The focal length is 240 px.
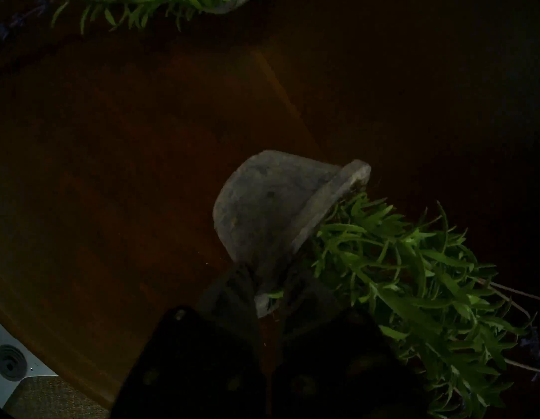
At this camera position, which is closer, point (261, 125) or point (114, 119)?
point (114, 119)

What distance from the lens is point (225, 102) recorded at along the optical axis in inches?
7.89

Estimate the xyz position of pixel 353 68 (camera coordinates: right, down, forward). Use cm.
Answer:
(8.0, -13.5, 21.7)

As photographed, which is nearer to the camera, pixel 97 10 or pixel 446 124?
pixel 97 10

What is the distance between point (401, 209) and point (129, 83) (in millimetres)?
305

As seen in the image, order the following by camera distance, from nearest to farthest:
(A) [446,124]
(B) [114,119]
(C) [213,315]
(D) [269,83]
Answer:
(C) [213,315] < (B) [114,119] < (A) [446,124] < (D) [269,83]

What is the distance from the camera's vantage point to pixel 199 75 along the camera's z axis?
186 millimetres

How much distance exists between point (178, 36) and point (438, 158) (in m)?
0.269

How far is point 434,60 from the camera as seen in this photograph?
0.179m

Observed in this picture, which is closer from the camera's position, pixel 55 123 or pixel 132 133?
pixel 55 123

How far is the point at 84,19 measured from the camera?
0.313ft

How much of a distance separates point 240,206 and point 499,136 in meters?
0.244

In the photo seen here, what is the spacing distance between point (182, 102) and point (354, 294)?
0.552 feet

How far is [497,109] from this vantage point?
0.173 meters

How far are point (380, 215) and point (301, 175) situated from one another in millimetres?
44

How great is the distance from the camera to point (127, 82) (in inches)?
5.65

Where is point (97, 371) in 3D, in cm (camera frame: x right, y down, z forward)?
(-9.2, 8.8, 11.0)

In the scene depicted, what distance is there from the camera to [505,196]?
0.214 meters

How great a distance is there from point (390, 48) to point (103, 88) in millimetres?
228

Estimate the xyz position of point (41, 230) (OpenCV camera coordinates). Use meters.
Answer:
(-0.113, 0.011, 0.102)

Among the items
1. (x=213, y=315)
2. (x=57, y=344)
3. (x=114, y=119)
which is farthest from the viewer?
(x=114, y=119)

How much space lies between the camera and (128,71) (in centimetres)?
14.4

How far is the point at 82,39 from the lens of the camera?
0.123 meters
